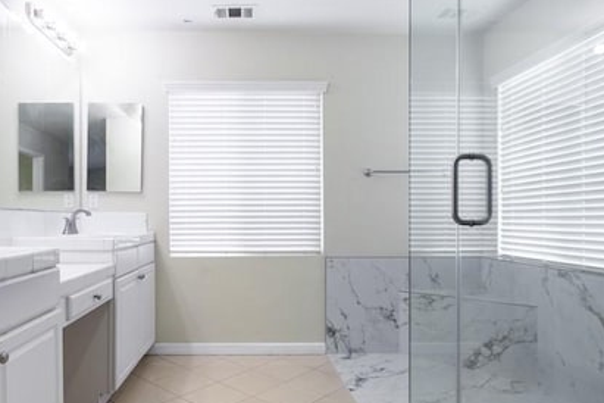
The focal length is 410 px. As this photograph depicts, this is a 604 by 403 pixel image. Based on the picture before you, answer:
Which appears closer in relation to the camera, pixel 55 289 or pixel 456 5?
pixel 55 289

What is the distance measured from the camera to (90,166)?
2822 mm

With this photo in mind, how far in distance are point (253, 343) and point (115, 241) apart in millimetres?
1360

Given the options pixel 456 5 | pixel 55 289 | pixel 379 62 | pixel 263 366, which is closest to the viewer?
pixel 55 289

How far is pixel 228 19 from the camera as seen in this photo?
287 cm

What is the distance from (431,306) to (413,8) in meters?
1.36

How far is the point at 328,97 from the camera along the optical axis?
3.15 metres

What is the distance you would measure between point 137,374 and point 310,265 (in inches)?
55.3

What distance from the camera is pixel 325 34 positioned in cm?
317

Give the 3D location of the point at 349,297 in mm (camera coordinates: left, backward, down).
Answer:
(-333, -3078, 724)

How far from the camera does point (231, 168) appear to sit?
119 inches

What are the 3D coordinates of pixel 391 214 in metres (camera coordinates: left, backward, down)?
(-0.64, -3.17, 0.11)

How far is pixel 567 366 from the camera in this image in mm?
1856

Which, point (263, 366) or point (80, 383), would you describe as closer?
point (80, 383)

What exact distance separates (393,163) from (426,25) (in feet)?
4.24

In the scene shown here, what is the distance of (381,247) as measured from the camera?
10.3 ft

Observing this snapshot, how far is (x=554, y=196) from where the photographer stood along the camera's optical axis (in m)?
1.99

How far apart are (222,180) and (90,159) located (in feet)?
3.12

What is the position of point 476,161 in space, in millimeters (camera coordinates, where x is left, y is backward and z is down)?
(-713, -1836, -158)

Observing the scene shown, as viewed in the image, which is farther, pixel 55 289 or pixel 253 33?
pixel 253 33

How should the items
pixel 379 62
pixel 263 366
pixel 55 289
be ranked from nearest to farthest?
pixel 55 289
pixel 263 366
pixel 379 62

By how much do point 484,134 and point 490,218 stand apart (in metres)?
0.43

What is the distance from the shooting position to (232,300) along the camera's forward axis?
9.69 ft
